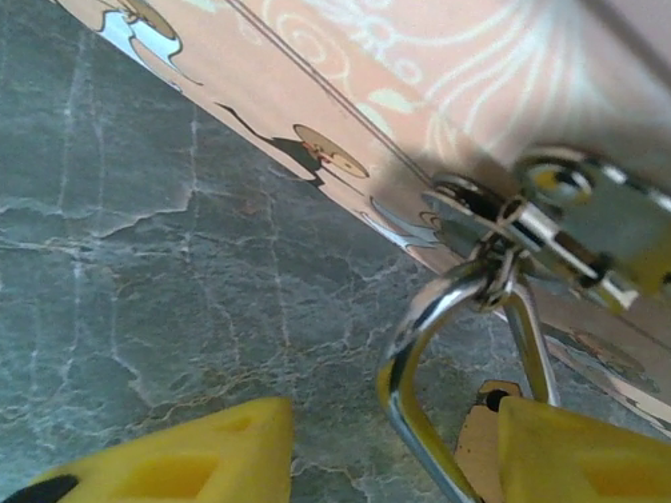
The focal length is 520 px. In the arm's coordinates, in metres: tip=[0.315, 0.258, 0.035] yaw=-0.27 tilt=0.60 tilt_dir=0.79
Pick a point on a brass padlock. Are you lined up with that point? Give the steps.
Brass padlock: at (475, 464)
Where the gripper would land, going straight down: (369, 395)
Error right in the picture ≈ 0.016 m
Error up in the picture ≈ -0.010 m
Picture right, in the arm's axes = (cos(yaw), sin(yaw)) = (cos(-0.27), sin(-0.27)) = (0.964, -0.267)
Picture up, in the arm's axes = (-sin(yaw), cos(yaw)) = (0.267, 0.964)
Move = error right × picture right + error up × picture up = 0.016 × (0.964, -0.267) + (-0.010) × (0.267, 0.964) = (0.013, -0.014) m
Goal = tip + move = (0.315, 0.258) + (0.013, -0.014) = (0.328, 0.244) m
Distance to move = √(0.013² + (-0.014)²) = 0.019 m
Lined up (within 0.02 m)? 0.019 < 0.02, so yes
